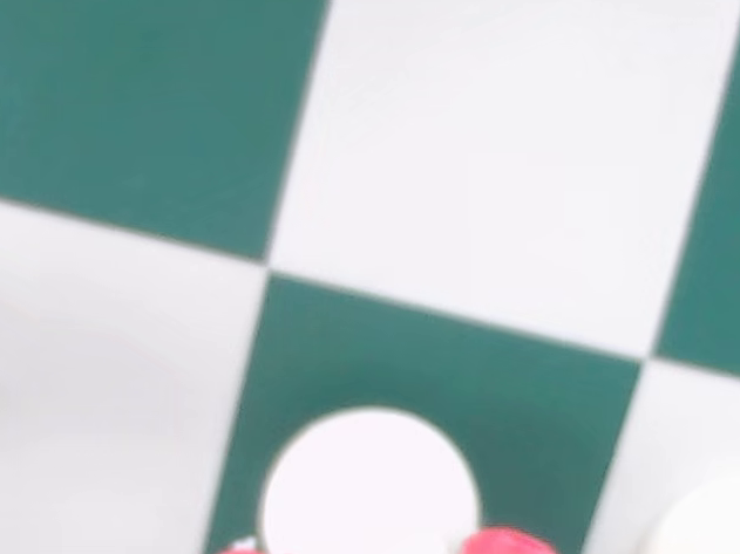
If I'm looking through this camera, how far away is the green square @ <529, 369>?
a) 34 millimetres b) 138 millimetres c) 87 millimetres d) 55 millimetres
b

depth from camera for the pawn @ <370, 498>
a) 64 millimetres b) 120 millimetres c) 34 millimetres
b

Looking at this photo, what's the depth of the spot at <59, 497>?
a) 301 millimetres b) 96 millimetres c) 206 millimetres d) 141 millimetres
d

